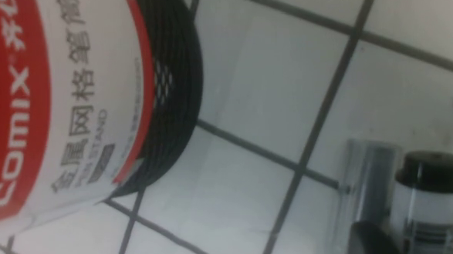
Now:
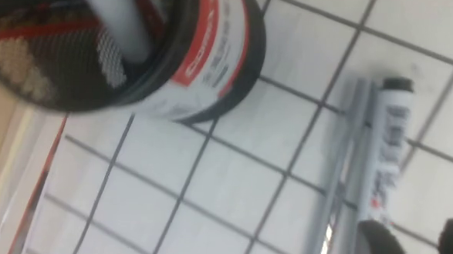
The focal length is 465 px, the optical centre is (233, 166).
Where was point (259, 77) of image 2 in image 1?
[197, 123]
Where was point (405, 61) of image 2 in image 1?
[445, 95]
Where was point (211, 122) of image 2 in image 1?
[134, 196]
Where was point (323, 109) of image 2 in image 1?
[305, 180]
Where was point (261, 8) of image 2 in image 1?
[185, 8]
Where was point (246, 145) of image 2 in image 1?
[190, 232]
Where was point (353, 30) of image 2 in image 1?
[346, 40]
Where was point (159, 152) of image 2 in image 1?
[67, 239]
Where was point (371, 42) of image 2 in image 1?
[379, 62]
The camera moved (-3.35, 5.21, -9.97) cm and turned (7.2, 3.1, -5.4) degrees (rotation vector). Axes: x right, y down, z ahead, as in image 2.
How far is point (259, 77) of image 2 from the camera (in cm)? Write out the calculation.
In image 1: (197, 123)
Lens distortion: small
With the camera's turn undone = (197, 123) rotated by (-7.2, -3.1, 5.4) degrees = (173, 177)
Disparity in y = 177 − 77 = 100 px
Pixels from centre = 177 − 166 = 11 px
Depth = (focal length × move down − pixels from centre × move ahead) ÷ disparity = (465 × 5.21 − 11 × (-9.97)) ÷ 100 = (2422.65 − (-109.67)) ÷ 100 = 2532.32 ÷ 100 = 25.3 cm
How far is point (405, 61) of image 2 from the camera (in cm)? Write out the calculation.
In image 1: (445, 95)
Lens distortion: small
With the camera's turn undone = (445, 95) rotated by (-7.2, -3.1, 5.4) degrees = (417, 173)
Disparity in y = 173 − 61 = 112 px
Pixels from centre = 173 − 166 = 7 px
Depth = (focal length × move down − pixels from centre × move ahead) ÷ disparity = (465 × 5.21 − 7 × (-9.97)) ÷ 112 = (2422.65 − (-69.79)) ÷ 112 = 2492.44 ÷ 112 = 22.3 cm
